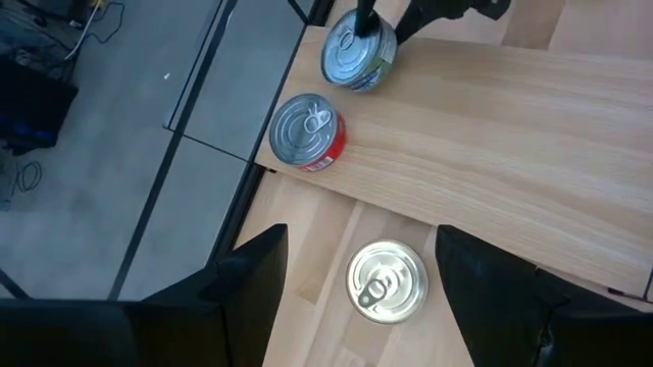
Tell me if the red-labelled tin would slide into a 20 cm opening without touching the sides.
yes
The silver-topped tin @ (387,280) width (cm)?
around 8.3 cm
